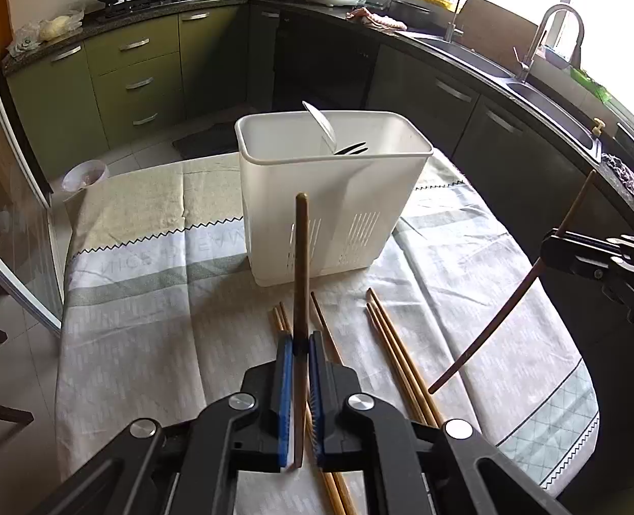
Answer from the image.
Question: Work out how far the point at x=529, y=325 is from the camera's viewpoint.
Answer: 0.329 m

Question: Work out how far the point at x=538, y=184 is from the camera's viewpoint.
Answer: 0.721 m

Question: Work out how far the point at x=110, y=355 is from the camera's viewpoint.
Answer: 0.239 m

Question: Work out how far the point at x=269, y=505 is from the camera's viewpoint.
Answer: 0.190 m

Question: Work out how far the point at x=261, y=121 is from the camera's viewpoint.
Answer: 0.219 m

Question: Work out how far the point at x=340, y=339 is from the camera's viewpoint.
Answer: 0.289 m

